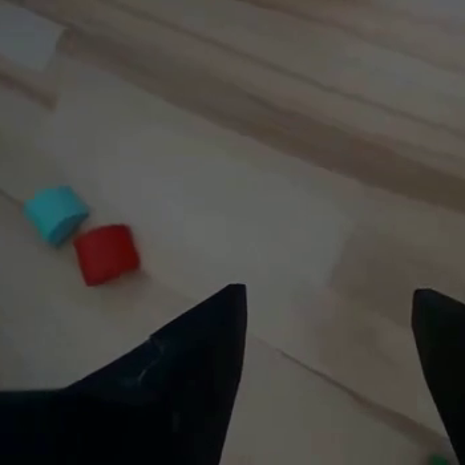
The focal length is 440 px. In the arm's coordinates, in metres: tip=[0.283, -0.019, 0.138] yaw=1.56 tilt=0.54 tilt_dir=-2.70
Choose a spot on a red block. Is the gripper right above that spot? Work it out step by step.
Red block: pixel (106, 254)
Where the gripper would land: (376, 290)
Gap right in the picture ≈ -0.167 m
Gap up in the picture ≈ 0.022 m
Picture right, in the arm's axes = (cos(yaw), sin(yaw)) = (cos(1.56), sin(1.56)) = (0.011, 1.000)
Picture up, in the arm's axes = (-sin(yaw), cos(yaw)) = (-1.000, 0.011)
Move = gap right × picture right + gap up × picture up = -0.167 × (0.011, 1.000) + 0.022 × (-1.000, 0.011) = (-0.024, -0.167) m
Goal = tip + move = (0.283, -0.019) + (-0.024, -0.167) = (0.259, -0.186) m
Distance to move = √((-0.024)² + (-0.167)²) = 0.169 m
Lined up (within 0.02 m)? 0.169 ≥ 0.02, so no
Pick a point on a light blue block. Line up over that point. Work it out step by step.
Light blue block: pixel (57, 213)
Where the gripper would land: (376, 290)
Gap right in the picture ≈ -0.208 m
Gap up in the picture ≈ 0.050 m
Picture right, in the arm's axes = (cos(yaw), sin(yaw)) = (cos(1.56), sin(1.56)) = (0.011, 1.000)
Picture up, in the arm's axes = (-sin(yaw), cos(yaw)) = (-1.000, 0.011)
Move = gap right × picture right + gap up × picture up = -0.208 × (0.011, 1.000) + 0.050 × (-1.000, 0.011) = (-0.052, -0.207) m
Goal = tip + move = (0.283, -0.019) + (-0.052, -0.207) = (0.231, -0.226) m
Distance to move = √((-0.052)² + (-0.207)²) = 0.213 m
Already lined up (within 0.02 m)? 0.213 ≥ 0.02, so no
